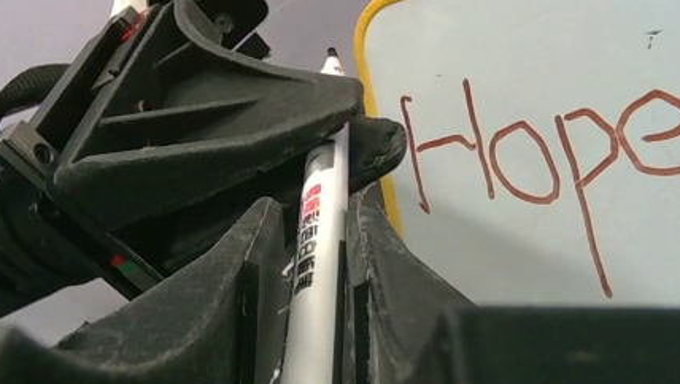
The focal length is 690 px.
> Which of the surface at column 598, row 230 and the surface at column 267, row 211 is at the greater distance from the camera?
surface at column 598, row 230
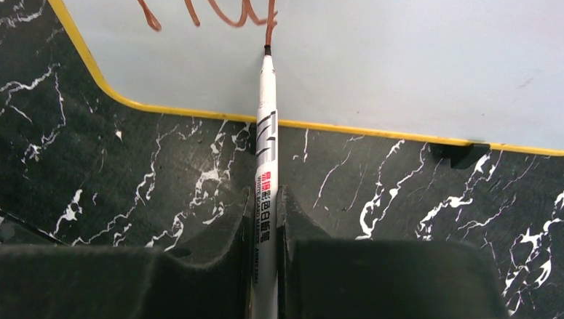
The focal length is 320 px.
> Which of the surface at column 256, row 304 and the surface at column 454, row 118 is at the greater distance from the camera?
surface at column 454, row 118
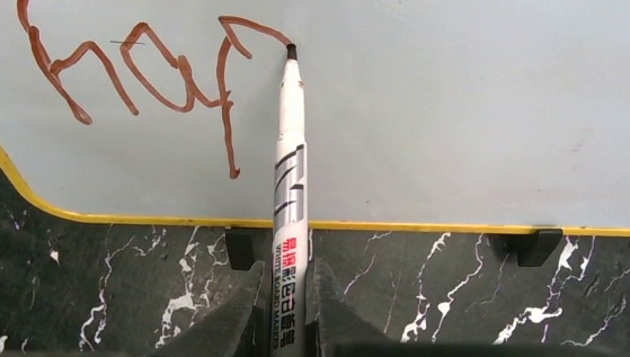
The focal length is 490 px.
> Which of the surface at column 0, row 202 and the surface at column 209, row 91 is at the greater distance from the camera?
surface at column 0, row 202
